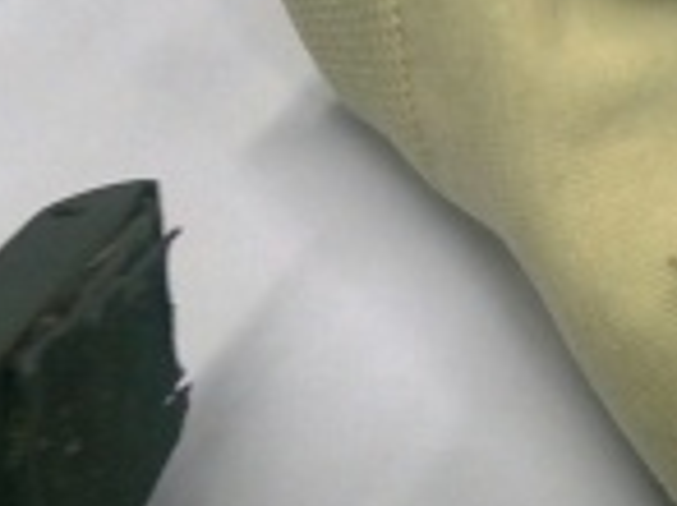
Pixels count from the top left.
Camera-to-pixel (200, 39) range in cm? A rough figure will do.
15

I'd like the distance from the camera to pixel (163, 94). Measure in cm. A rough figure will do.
14

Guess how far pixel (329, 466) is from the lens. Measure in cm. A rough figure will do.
12

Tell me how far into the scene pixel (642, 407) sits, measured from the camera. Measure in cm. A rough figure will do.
10

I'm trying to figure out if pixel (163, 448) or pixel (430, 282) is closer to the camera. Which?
pixel (163, 448)

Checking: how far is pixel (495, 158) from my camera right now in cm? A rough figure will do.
11

